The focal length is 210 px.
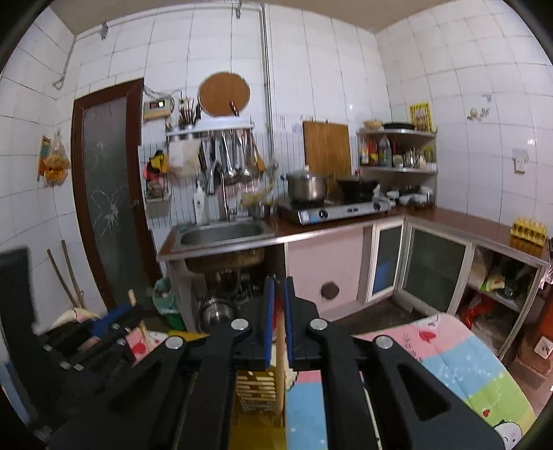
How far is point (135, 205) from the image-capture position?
1236 millimetres

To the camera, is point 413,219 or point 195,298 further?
point 195,298

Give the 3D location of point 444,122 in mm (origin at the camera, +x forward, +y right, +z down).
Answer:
(1223, 1416, -888)

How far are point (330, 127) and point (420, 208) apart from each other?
99.8 centimetres

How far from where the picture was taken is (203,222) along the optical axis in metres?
1.372

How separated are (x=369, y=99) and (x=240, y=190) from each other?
60.41 inches

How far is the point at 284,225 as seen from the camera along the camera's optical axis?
1.196 m

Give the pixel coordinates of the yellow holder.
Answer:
[257, 384]

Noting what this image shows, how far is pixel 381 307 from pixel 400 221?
684 mm

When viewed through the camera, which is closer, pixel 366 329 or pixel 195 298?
pixel 366 329

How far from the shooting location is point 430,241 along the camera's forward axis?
1116mm

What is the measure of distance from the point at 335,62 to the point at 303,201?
4.620ft

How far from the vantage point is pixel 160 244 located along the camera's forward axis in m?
1.364

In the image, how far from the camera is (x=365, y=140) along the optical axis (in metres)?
1.681

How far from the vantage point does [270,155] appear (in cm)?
145.5

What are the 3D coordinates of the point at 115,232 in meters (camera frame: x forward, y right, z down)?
(1.244, -1.202, 0.039)

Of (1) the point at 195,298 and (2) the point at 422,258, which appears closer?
(2) the point at 422,258

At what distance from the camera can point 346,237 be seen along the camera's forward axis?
1.221 metres

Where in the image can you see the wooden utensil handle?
(280, 360)
